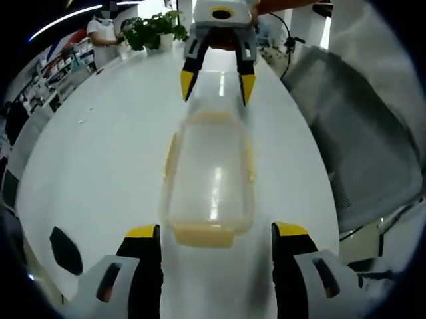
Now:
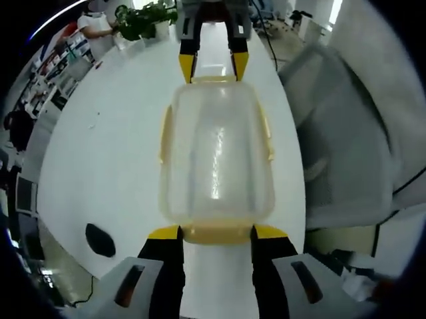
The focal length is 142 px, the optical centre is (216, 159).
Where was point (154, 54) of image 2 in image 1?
[156, 64]
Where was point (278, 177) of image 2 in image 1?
[299, 177]
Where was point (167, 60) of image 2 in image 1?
[169, 68]
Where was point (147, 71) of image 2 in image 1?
[147, 76]
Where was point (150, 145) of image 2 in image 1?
[141, 139]
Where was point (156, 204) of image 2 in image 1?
[139, 211]
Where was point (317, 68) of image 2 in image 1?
[320, 72]
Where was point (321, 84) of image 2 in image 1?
[325, 87]
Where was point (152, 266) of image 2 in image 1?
on the gripper
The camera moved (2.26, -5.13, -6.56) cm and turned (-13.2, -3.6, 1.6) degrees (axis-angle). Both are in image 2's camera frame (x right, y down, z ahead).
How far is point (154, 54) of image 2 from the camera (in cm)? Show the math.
In image 1: (156, 64)
Lens distortion: too large to triangulate
Depth ~ 44.8 cm
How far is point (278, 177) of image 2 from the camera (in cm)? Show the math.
In image 1: (299, 177)
Lens distortion: too large to triangulate
Depth ~ 24.6 cm
